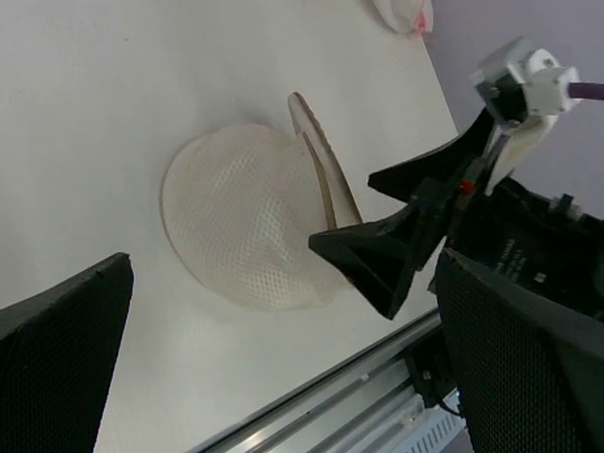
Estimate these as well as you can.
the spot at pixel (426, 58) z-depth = 84.3 cm
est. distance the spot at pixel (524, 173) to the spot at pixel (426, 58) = 25.0 cm
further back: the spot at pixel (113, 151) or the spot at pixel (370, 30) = the spot at pixel (370, 30)
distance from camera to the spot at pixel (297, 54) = 60.7 cm
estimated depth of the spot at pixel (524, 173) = 85.1 cm
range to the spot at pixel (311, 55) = 62.6 cm
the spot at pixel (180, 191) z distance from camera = 44.4 cm
